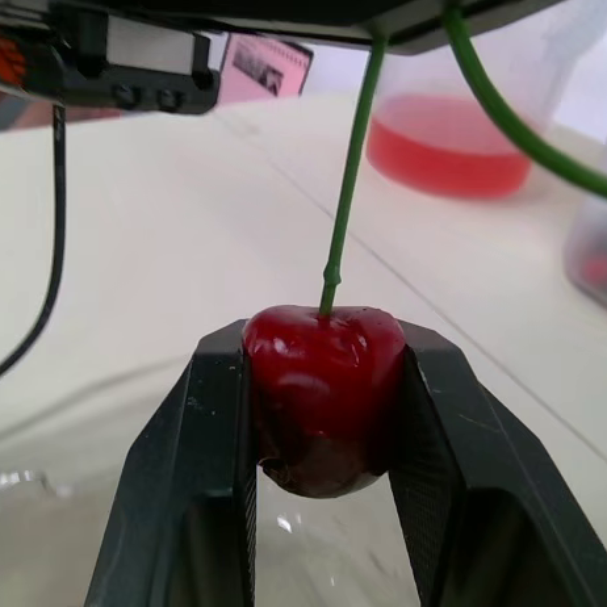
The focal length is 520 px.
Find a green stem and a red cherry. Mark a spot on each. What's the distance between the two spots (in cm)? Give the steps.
Green stem: at (376, 61), depth ~ 7.5 cm
Red cherry: at (326, 373), depth ~ 7.3 cm
Offset across the image ~ 4.6 cm
Depth offset = 7.5 - 7.3 = 0.2 cm
Total distance = sqrt(offset across the image**2 + depth offset**2) = sqrt(4.6**2 + 0.2**2) = 4.6 cm
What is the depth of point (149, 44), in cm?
9.0
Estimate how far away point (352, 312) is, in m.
0.082
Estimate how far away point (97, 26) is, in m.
0.082
